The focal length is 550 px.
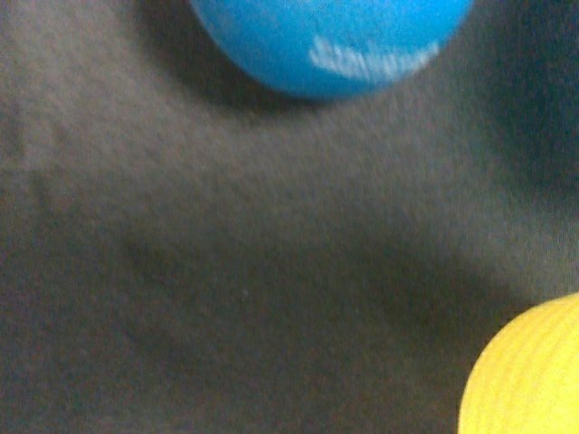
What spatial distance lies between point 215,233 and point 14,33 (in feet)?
0.25

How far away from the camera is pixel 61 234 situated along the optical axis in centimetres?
14.8

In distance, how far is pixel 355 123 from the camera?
14.6 centimetres

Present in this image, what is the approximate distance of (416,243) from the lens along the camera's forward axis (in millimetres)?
146

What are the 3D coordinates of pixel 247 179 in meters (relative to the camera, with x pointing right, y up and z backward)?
(-0.012, 0.010, -0.147)

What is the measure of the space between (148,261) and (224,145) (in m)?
0.04

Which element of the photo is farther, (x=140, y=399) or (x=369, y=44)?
(x=140, y=399)

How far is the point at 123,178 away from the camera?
14.7 centimetres

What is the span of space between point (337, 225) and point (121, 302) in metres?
0.06

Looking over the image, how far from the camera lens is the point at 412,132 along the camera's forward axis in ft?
0.48

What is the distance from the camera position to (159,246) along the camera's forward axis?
14.8 cm

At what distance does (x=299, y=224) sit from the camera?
14.7cm

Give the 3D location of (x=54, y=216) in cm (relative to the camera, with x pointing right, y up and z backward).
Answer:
(-6.3, 0.0, -14.8)

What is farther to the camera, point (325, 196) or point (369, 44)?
point (325, 196)

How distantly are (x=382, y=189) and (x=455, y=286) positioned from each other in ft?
0.10

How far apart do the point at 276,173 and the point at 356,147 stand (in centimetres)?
2.2

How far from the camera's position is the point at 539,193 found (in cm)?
14.5

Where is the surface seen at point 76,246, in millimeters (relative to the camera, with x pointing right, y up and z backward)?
(-57, -8, -148)

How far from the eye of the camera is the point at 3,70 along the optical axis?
14.8 cm

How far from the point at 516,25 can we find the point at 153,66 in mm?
96
